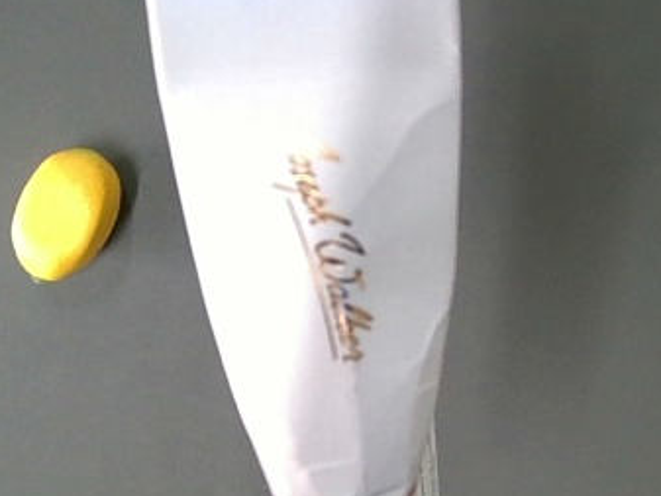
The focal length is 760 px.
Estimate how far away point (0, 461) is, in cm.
50.5
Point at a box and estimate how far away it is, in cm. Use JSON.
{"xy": [308, 179], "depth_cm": 10.0}
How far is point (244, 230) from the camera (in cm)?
10.2
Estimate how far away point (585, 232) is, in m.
0.52
